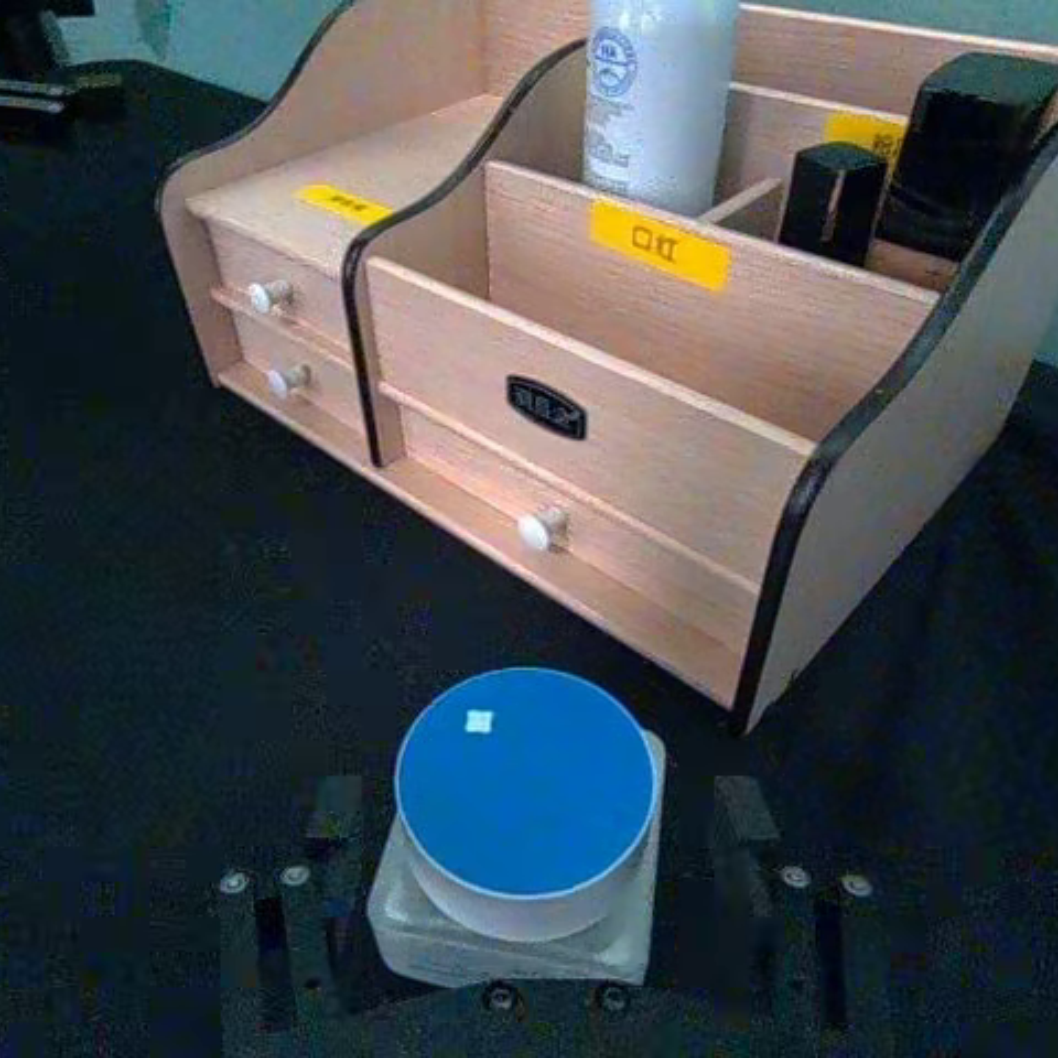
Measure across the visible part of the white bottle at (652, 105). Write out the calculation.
Physical size: about 4.2 cm
Edges: (589, 103), (726, 108)
Size in the image = sqrt((726 - 589)^2 + (108 - 103)^2) = 137 px
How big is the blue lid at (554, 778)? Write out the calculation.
Physical size: about 5.1 cm
Edges: (397, 801), (652, 765)
Size in the image = sqrt((652 - 397)^2 + (801 - 765)^2) = 258 px
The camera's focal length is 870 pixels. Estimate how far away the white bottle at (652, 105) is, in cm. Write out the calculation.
Depth = focal length * physical size / size in the image = 870 * 4.2 / 137 = 26.7 cm
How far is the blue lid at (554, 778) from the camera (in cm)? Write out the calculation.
Depth = focal length * physical size / size in the image = 870 * 5.1 / 258 = 17.2 cm
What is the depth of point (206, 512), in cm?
32.7
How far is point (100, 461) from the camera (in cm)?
35.4
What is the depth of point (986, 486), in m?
0.317
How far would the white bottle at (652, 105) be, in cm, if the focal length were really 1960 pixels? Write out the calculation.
Depth = focal length * physical size / size in the image = 1960 * 4.2 / 137 = 60.1 cm
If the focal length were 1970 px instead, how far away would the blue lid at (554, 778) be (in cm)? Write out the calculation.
Depth = focal length * physical size / size in the image = 1970 * 5.1 / 258 = 38.9 cm
